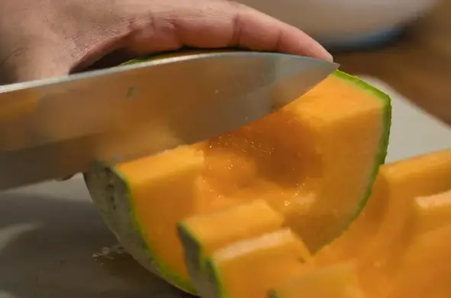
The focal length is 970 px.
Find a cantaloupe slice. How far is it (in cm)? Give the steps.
Location: (252, 168)
Opposite edges: (106, 220), (388, 129)
Size in pixels = sqrt((388 - 106)**2 + (220 - 129)**2) = 296 px
Real size ~ 13.0 cm
Depth = focal length * real size / size in pixels = 970 * 13.0 / 296 = 42.6 cm
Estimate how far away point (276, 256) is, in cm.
35.9
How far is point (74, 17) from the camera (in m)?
0.484
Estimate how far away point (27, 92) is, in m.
0.383
